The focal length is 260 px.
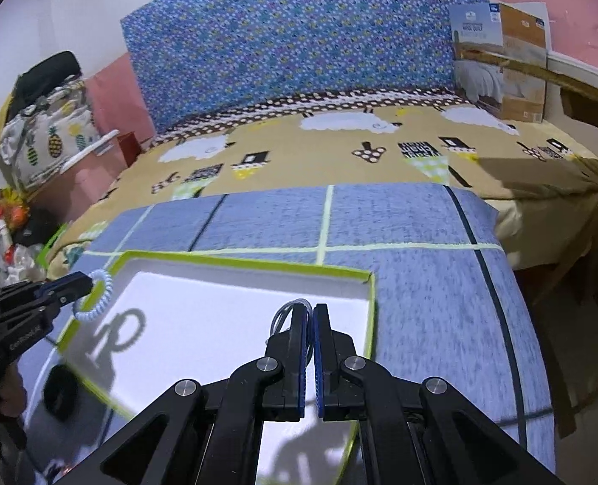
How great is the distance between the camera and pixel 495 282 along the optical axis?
7.07 inches

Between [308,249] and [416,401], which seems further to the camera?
[308,249]

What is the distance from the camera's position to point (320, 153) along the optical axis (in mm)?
618

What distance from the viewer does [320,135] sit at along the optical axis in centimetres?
72.5

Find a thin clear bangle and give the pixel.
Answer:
(287,311)

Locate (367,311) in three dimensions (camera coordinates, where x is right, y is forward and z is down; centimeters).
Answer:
(5.1, 18.8, 5.2)

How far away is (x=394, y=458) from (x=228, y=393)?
0.047 metres

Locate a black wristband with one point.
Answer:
(61, 392)

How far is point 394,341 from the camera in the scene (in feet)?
0.549

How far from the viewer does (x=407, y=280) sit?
20.5 centimetres

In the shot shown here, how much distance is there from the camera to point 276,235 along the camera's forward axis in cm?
28.2

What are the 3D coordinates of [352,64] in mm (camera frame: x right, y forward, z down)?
(248, 1024, -859)

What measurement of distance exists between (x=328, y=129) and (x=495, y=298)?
28.40 inches

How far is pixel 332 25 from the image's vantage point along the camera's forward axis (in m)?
0.894

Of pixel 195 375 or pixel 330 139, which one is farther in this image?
pixel 330 139

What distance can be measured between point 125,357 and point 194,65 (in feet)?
4.535

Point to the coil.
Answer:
[100, 296]

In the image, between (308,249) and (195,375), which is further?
(308,249)

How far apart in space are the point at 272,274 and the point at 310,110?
0.969m

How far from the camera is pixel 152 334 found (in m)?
0.206
